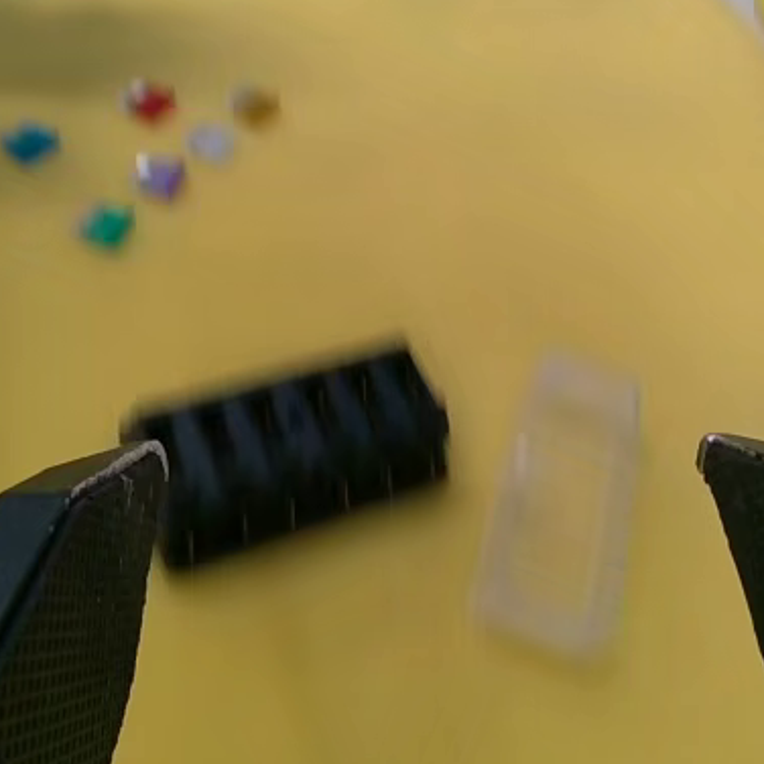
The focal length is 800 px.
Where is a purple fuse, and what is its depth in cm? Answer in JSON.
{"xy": [157, 175], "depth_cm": 32.4}
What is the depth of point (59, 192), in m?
0.308
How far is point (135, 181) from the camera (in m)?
0.321
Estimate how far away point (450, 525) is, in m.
0.261
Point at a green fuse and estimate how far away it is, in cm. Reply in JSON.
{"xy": [108, 226], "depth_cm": 29.9}
